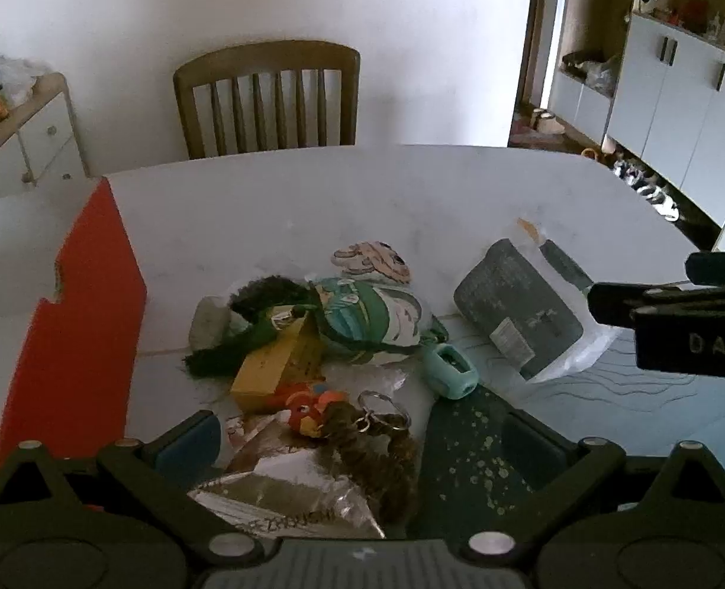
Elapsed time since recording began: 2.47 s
Which one is farther, camera-wise: the yellow box at x=277, y=363 or the foil packet at x=283, y=494?
Answer:
the yellow box
Depth of the mint key case at x=450, y=368 from the viewer?
Answer:
25.8 cm
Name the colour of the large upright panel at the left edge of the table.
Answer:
red
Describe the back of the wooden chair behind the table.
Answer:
vertical slats
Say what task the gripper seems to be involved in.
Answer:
picking up items from a cluttered table
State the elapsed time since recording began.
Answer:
The elapsed time since recording began is 2.47 s.
